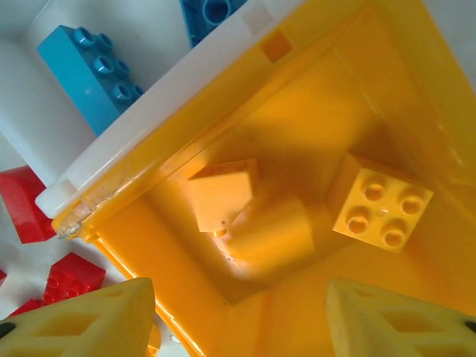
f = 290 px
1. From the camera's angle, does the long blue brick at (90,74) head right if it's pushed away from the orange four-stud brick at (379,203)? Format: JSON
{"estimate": "no"}
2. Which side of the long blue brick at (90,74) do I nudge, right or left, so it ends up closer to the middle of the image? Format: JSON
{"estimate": "left"}
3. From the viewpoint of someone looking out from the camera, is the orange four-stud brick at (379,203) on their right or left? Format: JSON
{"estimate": "right"}
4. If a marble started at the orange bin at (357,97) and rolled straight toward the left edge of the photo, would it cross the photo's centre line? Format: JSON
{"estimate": "yes"}
